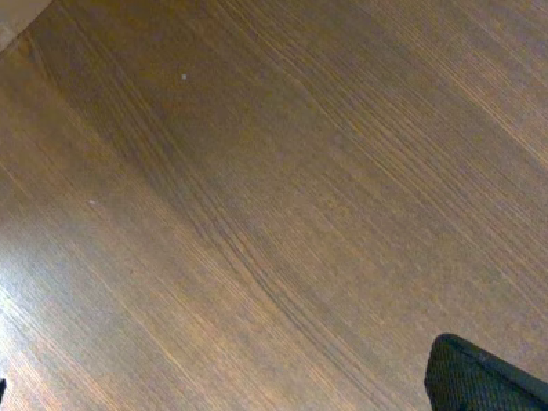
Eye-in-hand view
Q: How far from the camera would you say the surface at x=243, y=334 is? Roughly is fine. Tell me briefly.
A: Roughly 426 mm from the viewpoint.
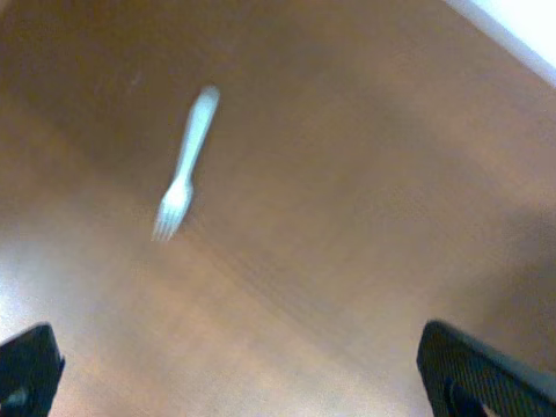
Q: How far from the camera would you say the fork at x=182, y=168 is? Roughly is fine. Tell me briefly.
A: Roughly 412 mm from the viewpoint.
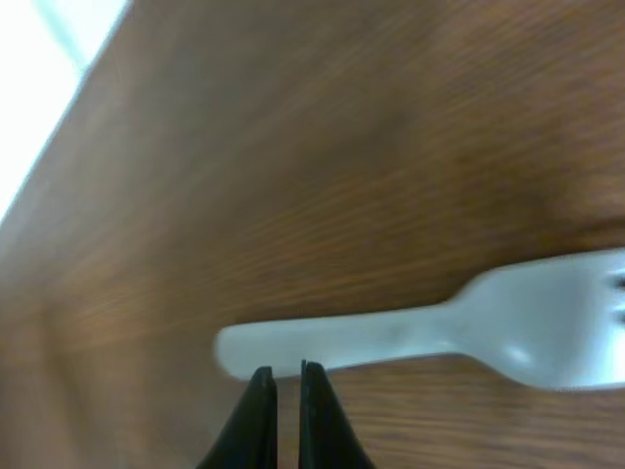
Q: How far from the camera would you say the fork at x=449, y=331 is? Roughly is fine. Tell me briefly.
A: Roughly 110 mm from the viewpoint.
